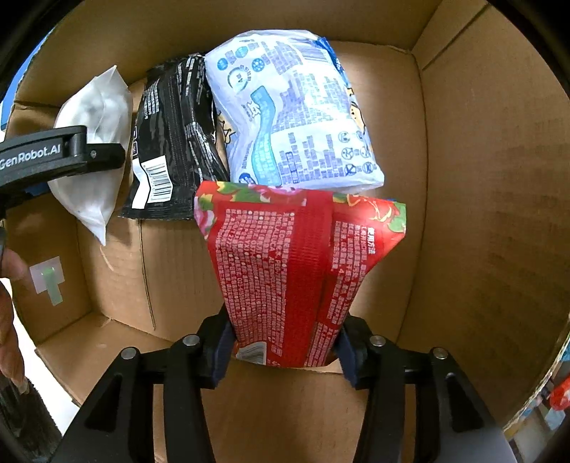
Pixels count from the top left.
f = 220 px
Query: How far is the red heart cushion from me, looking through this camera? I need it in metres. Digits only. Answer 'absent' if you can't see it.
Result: absent
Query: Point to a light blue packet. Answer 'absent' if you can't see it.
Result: x=296, y=114
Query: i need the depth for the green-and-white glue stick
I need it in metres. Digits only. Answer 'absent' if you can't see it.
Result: absent
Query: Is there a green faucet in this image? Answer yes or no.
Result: no
